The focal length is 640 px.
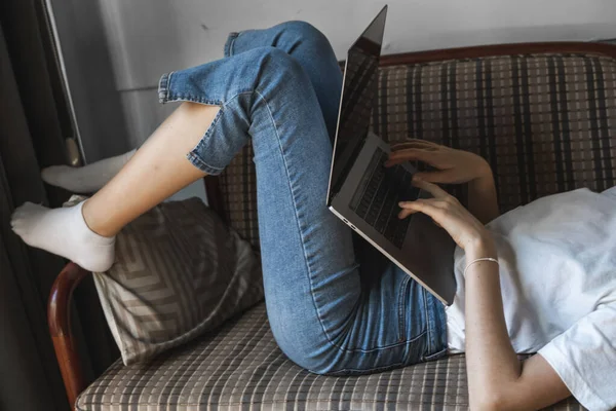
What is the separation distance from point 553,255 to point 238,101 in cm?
56

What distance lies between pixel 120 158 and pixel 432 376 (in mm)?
782

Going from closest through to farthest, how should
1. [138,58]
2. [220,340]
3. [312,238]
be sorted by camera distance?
[312,238], [220,340], [138,58]

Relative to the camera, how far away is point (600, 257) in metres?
1.01

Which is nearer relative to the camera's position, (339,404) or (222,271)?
(339,404)

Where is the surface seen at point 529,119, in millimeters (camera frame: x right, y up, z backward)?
(502, 194, -1443)

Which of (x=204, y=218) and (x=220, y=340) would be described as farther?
(x=204, y=218)

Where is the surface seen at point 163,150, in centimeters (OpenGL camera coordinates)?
(-23, 9, -103)

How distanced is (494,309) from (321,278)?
281 mm

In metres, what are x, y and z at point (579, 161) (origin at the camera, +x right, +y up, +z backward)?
(0.60, 0.10, -1.42)

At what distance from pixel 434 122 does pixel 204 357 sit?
74cm

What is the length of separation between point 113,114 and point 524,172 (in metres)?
1.16

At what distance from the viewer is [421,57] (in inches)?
61.9

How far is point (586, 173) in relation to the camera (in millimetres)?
1413

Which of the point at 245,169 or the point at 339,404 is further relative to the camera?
the point at 245,169

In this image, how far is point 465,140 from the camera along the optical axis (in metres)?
1.47

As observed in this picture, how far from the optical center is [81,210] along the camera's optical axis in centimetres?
113

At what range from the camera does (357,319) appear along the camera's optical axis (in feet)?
3.66

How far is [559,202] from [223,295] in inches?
27.1

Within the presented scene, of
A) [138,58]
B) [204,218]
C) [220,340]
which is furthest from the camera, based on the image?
[138,58]

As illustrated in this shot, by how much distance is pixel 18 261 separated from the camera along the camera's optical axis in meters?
1.31

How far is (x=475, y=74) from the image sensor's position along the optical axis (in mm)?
1474

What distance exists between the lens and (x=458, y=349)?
113 cm
